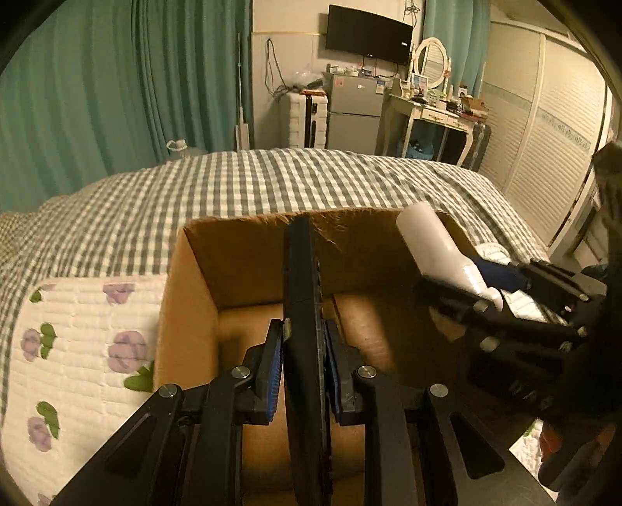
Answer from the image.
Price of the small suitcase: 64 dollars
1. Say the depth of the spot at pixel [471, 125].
Its depth is about 1.402 m.
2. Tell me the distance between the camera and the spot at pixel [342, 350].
Maybe 0.085 m.
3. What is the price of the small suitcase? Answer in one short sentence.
The small suitcase costs 64 dollars.
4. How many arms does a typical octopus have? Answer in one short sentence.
A typical octopus has eight arms.
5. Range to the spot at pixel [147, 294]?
Roughly 0.211 m from the viewpoint.
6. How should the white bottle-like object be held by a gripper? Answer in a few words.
Grip it gently around its body.
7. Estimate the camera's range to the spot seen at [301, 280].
About 0.106 m from the camera.
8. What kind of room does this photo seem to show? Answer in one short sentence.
It seems to be a bedroom.
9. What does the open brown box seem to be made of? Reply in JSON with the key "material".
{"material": "cardboard"}
